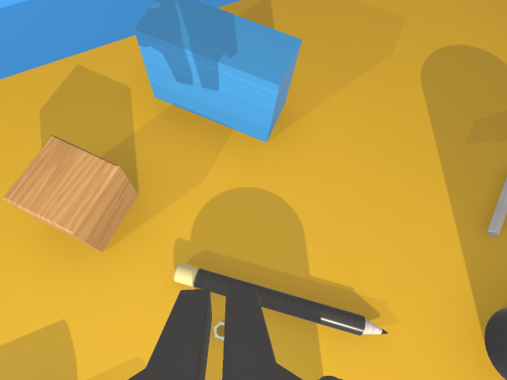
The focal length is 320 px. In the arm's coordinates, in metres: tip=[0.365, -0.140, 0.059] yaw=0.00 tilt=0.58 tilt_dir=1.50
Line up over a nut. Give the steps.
Nut: pixel (215, 330)
Going straight down, the gripper lands at: (221, 314)
Error right in the image ≈ -0.004 m
Error up in the image ≈ -0.010 m
Image right, in the arm's axes = (cos(yaw), sin(yaw)) = (cos(0.00), sin(0.00)) = (1.000, 0.000)
Image up, in the arm's axes = (-sin(yaw), cos(yaw)) = (0.000, 1.000)
Move = error right × image right + error up × image up = -0.004 × (1.000, 0.000) + (-0.010) × (0.000, 1.000) = (-0.004, -0.010) m
Goal = tip + move = (0.365, -0.140) + (-0.004, -0.010) = (0.361, -0.150) m
Length of the move = √((-0.004)² + (-0.010)²) = 0.011 m
Lined up before moving (within 0.02 m)? 0.011 < 0.02, so yes
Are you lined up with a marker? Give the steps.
Marker: pixel (279, 301)
Going straight down, the gripper lands at: (221, 314)
Error right in the image ≈ 0.036 m
Error up in the image ≈ 0.006 m
Image right, in the arm's axes = (cos(yaw), sin(yaw)) = (cos(0.00), sin(0.00)) = (1.000, 0.000)
Image up, in the arm's axes = (-sin(yaw), cos(yaw)) = (0.000, 1.000)
Move = error right × image right + error up × image up = 0.036 × (1.000, 0.000) + 0.006 × (0.000, 1.000) = (0.036, 0.006) m
Goal = tip + move = (0.365, -0.140) + (0.036, 0.006) = (0.401, -0.134) m
Length of the move = √(0.036² + 0.006²) = 0.036 m
Lined up (within 0.02 m)? 0.036 ≥ 0.02, so no
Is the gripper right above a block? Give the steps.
Block: pixel (74, 192)
Going straight down, the gripper lands at: (221, 314)
Error right in the image ≈ -0.080 m
Error up in the image ≈ 0.066 m
Image right, in the arm's axes = (cos(yaw), sin(yaw)) = (cos(0.00), sin(0.00)) = (1.000, 0.000)
Image up, in the arm's axes = (-sin(yaw), cos(yaw)) = (0.000, 1.000)
Move = error right × image right + error up × image up = -0.080 × (1.000, 0.000) + 0.066 × (0.000, 1.000) = (-0.080, 0.066) m
Goal = tip + move = (0.365, -0.140) + (-0.080, 0.066) = (0.285, -0.074) m
Length of the move = √((-0.080)² + 0.066²) = 0.104 m
Lined up (within 0.02 m)? 0.104 ≥ 0.02, so no
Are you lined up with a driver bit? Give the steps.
Driver bit: pixel (504, 200)
Going straight down, the gripper lands at: (221, 314)
Error right in the image ≈ 0.206 m
Error up in the image ≈ 0.070 m
Image right, in the arm's axes = (cos(yaw), sin(yaw)) = (cos(0.00), sin(0.00)) = (1.000, 0.000)
Image up, in the arm's axes = (-sin(yaw), cos(yaw)) = (0.000, 1.000)
Move = error right × image right + error up × image up = 0.206 × (1.000, 0.000) + 0.070 × (0.000, 1.000) = (0.206, 0.070) m
Goal = tip + move = (0.365, -0.140) + (0.206, 0.070) = (0.571, -0.070) m
Length of the move = √(0.206² + 0.070²) = 0.218 m
Lined up (within 0.02 m)? 0.218 ≥ 0.02, so no
